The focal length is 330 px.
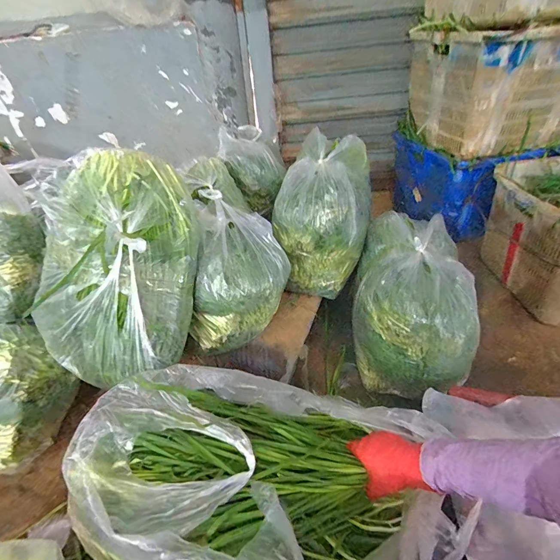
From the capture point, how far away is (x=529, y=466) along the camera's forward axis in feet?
1.126

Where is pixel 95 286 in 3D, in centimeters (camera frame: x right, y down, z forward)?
(-36.1, 1.3, 65.0)

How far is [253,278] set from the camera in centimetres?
73.1

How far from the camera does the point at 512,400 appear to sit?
675 millimetres

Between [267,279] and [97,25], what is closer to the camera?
[267,279]

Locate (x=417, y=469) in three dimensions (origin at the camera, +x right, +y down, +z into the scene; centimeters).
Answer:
(19.6, 27.1, 47.6)

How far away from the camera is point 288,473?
518 millimetres

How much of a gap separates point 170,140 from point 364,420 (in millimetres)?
1452

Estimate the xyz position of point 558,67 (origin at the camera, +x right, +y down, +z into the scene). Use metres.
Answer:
(0.726, -0.554, 0.867)

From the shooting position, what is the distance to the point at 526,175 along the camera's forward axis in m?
1.069

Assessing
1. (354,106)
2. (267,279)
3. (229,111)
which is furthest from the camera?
(354,106)

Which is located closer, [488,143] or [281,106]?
[488,143]

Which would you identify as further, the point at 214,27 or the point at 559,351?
the point at 214,27

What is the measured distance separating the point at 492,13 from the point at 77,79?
1482mm

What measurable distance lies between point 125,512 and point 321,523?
27.7 cm

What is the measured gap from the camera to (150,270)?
2.189 ft

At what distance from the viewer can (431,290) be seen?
69.3 centimetres

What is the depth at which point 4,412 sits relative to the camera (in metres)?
0.693

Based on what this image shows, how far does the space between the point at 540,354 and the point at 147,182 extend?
1.061 metres

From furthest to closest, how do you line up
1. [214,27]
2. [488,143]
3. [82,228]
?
[214,27], [488,143], [82,228]

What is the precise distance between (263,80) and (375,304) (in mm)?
1158

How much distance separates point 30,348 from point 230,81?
119.5 centimetres

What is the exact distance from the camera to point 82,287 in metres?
0.636
